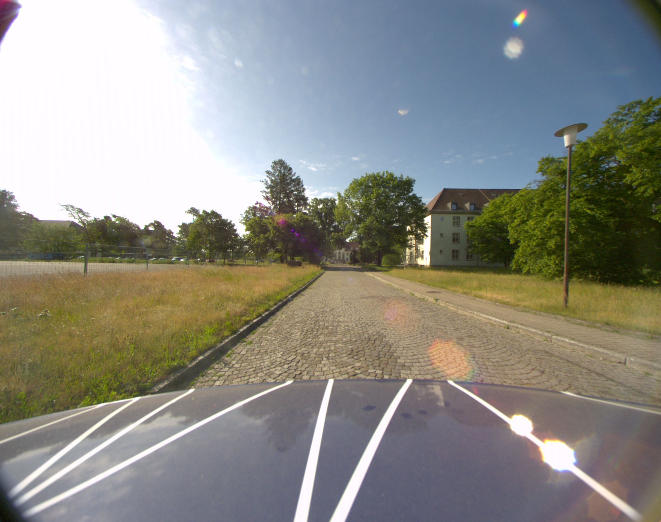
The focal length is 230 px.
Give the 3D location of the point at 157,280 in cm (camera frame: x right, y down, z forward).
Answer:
(-581, 56, 775)

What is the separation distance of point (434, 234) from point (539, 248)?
3500cm

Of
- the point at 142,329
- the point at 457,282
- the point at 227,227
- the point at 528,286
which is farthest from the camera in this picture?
the point at 227,227

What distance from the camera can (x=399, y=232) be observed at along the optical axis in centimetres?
4258

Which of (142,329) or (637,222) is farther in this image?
(637,222)

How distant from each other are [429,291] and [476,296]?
3125 mm

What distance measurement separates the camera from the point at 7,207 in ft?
220

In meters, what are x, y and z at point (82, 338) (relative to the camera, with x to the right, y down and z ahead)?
(-3.89, 1.17, 3.62)

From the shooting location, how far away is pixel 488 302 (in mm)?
9001

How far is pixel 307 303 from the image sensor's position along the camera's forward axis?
31.1 feet

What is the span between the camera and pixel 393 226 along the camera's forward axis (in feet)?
152

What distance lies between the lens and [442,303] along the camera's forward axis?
30.5 feet

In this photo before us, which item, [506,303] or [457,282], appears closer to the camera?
[506,303]

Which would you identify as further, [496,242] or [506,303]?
[496,242]

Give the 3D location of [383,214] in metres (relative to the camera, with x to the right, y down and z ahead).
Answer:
(9.10, -8.54, 40.60)

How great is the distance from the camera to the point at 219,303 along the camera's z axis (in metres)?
6.59

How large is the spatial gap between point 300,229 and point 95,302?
3904 centimetres

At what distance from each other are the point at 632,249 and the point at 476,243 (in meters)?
29.2

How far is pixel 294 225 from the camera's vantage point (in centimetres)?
4417

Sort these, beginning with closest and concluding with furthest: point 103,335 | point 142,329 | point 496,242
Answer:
point 103,335, point 142,329, point 496,242

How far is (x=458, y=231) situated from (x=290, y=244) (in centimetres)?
3421

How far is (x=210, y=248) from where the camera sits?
47.6 m

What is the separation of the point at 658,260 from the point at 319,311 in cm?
2057
